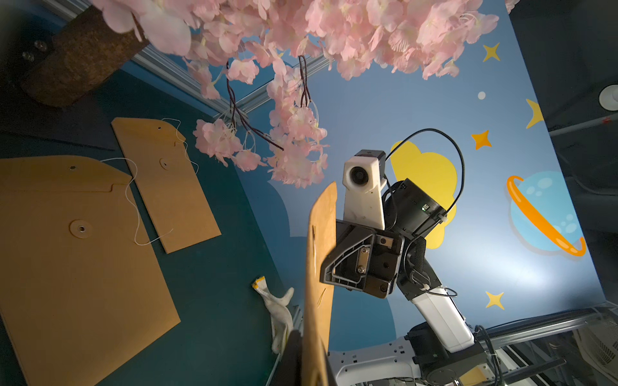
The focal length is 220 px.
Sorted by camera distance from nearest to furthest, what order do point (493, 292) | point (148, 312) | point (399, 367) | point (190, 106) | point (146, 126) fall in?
point (148, 312) → point (146, 126) → point (399, 367) → point (190, 106) → point (493, 292)

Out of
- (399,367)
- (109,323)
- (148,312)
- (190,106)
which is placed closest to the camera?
(109,323)

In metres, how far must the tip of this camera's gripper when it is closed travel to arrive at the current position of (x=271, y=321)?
0.586

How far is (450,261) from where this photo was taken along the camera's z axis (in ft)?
2.370

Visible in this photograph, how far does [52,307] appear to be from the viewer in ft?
0.746

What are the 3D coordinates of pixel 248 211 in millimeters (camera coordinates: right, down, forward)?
(-188, 6, 727)

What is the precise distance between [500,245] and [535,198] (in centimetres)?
16.3

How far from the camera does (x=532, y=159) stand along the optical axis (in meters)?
0.646

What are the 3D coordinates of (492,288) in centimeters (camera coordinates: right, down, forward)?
(61.6, 23.9, 70.7)

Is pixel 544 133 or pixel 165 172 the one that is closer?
pixel 165 172

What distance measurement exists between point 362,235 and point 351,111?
59.2 centimetres

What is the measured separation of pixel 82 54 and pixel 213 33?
0.154 meters

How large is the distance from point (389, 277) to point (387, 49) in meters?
0.253

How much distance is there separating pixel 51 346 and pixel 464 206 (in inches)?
36.13

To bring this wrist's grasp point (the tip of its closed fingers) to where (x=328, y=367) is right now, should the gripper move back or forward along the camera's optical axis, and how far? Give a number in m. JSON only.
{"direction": "back", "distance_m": 0.024}

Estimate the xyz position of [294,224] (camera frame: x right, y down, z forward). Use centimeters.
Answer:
(-3.8, 5.0, 79.3)

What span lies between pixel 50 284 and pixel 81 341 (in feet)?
0.221

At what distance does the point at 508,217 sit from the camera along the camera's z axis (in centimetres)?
67.6

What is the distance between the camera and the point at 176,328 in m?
0.349

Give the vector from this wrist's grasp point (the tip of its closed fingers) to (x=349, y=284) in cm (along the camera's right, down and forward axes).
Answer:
(4.9, 2.6, 14.0)

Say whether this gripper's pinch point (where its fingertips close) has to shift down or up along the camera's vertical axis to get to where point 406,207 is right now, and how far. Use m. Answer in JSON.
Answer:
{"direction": "up", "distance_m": 0.053}

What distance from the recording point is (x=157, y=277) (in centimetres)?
34.6

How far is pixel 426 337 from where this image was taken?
1.474 feet

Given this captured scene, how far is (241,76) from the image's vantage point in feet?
0.933

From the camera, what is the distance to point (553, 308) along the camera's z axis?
2.237ft

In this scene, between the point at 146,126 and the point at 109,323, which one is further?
the point at 146,126

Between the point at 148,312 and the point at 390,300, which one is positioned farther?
the point at 390,300
